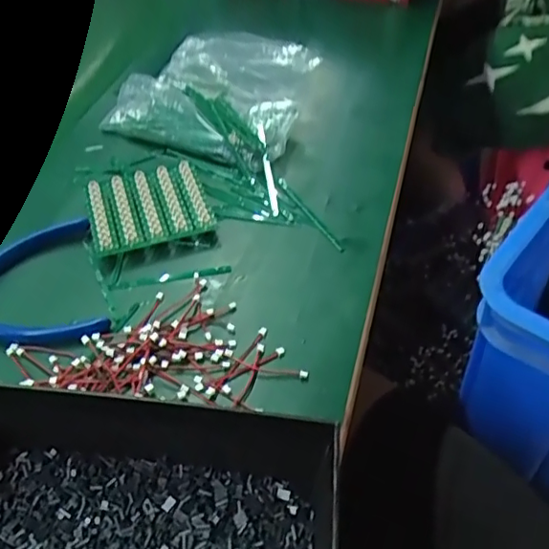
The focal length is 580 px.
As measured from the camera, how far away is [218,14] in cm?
72.6

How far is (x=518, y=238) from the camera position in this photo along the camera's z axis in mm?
480

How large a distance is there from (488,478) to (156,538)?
0.317 m

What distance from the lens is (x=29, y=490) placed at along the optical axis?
258mm

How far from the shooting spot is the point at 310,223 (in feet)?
1.422

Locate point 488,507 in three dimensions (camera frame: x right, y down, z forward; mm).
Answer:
(167, 182, 451)

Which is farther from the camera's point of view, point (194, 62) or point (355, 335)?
point (194, 62)

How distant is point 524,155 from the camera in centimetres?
115.1

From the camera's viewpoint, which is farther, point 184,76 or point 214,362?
point 184,76

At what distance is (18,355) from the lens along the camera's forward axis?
360mm

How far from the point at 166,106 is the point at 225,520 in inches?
14.76

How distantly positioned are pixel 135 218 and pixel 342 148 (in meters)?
0.198

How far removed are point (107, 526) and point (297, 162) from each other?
33.4 cm

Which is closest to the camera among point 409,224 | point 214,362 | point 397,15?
point 214,362

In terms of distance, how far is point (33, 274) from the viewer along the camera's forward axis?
0.440 metres

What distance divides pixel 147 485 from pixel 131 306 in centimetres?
14.8

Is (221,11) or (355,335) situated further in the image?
(221,11)

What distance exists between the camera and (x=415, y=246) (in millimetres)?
816

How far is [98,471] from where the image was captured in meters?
0.267

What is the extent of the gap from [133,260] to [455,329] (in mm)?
432

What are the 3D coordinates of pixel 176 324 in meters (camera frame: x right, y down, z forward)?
(-0.063, 0.032, 0.371)

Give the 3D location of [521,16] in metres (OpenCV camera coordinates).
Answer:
(0.458, -0.477, 1.068)

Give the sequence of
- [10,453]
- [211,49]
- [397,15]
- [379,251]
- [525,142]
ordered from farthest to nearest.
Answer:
[525,142]
[397,15]
[211,49]
[379,251]
[10,453]
